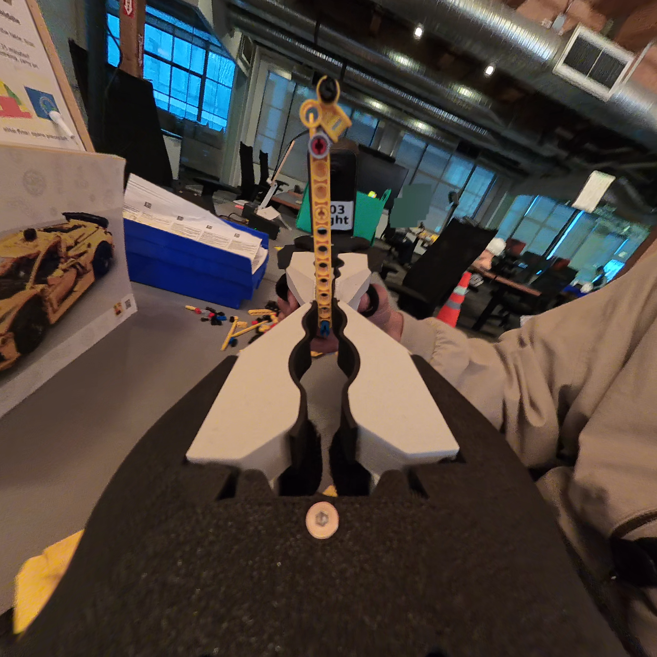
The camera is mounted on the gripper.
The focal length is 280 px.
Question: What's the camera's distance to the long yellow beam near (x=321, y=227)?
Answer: approx. 11.1 cm

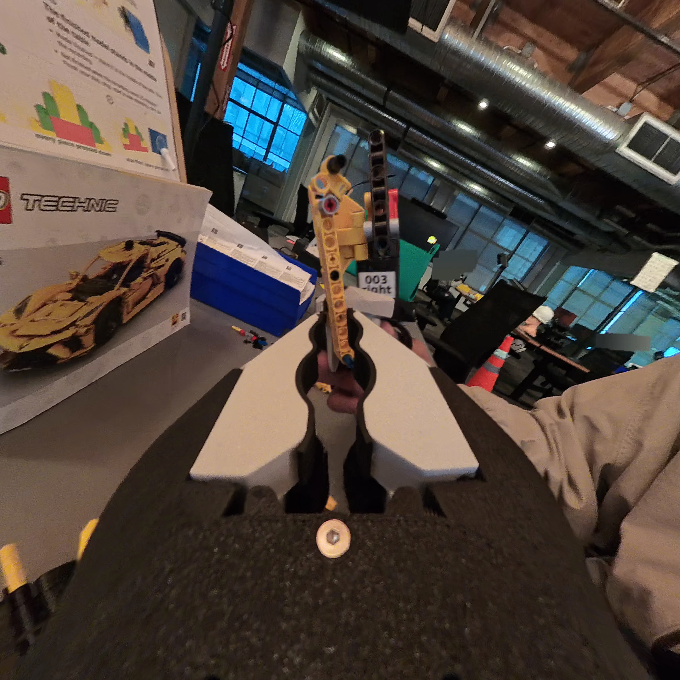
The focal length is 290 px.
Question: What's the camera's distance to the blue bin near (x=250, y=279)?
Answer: approx. 47.7 cm

